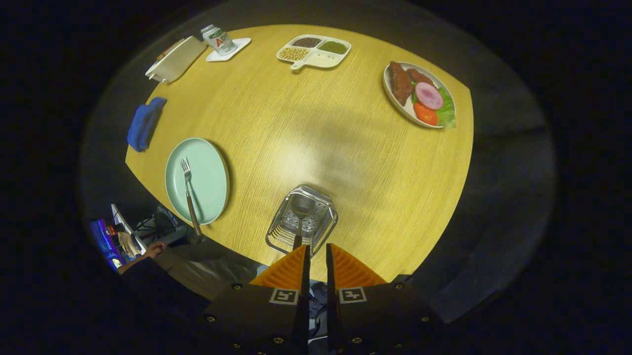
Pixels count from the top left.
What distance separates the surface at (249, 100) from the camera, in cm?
about 28.4 cm
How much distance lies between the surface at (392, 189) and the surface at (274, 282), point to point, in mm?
about 285 mm
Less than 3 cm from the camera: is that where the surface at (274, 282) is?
no
